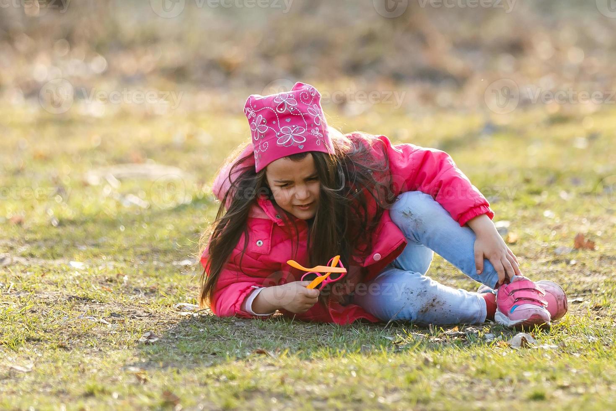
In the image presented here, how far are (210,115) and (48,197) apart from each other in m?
6.60

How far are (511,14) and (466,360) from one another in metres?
23.0

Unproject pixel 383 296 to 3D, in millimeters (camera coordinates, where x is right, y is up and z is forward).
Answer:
(345, -416, 6297)

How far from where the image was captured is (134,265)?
8250 millimetres

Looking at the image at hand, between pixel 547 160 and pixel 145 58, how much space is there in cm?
1038

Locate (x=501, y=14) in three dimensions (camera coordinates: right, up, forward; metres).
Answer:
(3.80, 3.73, 26.91)

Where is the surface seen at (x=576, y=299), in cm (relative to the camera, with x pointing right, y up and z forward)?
(136, -47, 693)

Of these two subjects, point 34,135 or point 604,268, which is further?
point 34,135

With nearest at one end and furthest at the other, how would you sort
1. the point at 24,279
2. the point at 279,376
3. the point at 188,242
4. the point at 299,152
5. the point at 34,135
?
the point at 279,376 < the point at 299,152 < the point at 24,279 < the point at 188,242 < the point at 34,135

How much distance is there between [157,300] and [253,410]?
2801 mm

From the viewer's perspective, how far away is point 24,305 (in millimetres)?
6586

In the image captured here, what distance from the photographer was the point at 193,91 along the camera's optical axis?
2036cm

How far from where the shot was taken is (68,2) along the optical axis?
2170 centimetres

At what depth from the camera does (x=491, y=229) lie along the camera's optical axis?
5926mm

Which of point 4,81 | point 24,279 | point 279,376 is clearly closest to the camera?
point 279,376

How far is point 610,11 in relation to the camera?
102 feet

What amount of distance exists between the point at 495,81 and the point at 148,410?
56.7 ft

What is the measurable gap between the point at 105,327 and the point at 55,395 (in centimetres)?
144

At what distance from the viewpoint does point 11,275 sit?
748cm

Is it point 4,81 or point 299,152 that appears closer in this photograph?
point 299,152

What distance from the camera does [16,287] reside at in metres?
7.09

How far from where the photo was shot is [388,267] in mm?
6562

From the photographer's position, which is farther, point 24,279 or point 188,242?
point 188,242
